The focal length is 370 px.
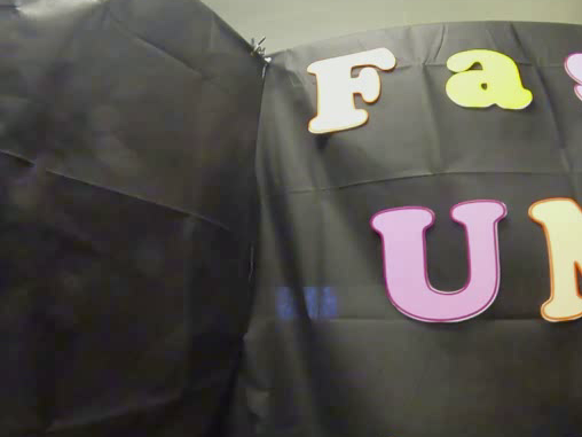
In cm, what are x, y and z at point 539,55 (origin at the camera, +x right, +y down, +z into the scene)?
(66.3, -54.5, 72.8)

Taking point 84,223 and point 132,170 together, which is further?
point 132,170

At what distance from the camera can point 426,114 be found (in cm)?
86.2

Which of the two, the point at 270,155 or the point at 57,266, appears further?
the point at 270,155

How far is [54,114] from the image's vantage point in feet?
1.35

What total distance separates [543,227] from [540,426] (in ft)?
1.67

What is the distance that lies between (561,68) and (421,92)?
42.9 cm

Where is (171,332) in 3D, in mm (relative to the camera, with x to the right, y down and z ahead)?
(-213, 221, 586)

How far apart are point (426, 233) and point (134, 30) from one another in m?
0.79

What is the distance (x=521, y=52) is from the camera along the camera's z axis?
75.3 centimetres

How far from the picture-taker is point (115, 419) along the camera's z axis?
405 millimetres

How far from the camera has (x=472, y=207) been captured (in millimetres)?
739

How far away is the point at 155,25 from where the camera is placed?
0.64 meters

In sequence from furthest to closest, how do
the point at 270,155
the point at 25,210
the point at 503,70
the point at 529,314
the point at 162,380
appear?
1. the point at 270,155
2. the point at 503,70
3. the point at 529,314
4. the point at 162,380
5. the point at 25,210

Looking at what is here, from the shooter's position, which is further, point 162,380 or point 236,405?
point 236,405

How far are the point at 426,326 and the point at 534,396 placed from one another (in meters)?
0.33

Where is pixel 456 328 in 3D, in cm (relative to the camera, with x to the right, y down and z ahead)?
(36.5, 26.2, 70.1)

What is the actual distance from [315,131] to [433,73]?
39.0cm

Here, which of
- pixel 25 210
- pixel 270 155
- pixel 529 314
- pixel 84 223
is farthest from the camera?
pixel 270 155

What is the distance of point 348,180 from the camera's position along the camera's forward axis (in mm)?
933

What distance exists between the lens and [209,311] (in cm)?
71.3

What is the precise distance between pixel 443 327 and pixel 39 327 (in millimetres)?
756

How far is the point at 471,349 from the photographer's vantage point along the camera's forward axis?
67.4cm
